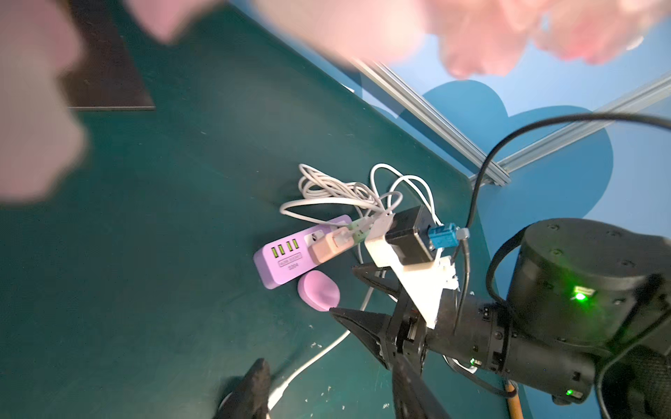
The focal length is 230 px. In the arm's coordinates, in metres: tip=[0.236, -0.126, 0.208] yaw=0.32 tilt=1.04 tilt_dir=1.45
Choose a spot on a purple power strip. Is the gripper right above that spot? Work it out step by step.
Purple power strip: pixel (283, 261)
Where the gripper would land: (218, 349)
Gap right in the picture ≈ 0.049 m
Gap up in the picture ≈ 0.089 m
Picture right, in the arm's axes = (cos(yaw), sin(yaw)) = (cos(0.32), sin(0.32)) = (0.949, 0.315)
Picture up, in the arm's axes = (-sin(yaw), cos(yaw)) = (-0.315, 0.949)
Move = gap right × picture right + gap up × picture up = 0.049 × (0.949, 0.315) + 0.089 × (-0.315, 0.949) = (0.018, 0.100) m
Goal = tip + move = (0.236, -0.126) + (0.018, 0.100) = (0.254, -0.026) m
Distance to move = √(0.018² + 0.100²) = 0.102 m
Lined up (within 0.02 m)? 0.102 ≥ 0.02, so no
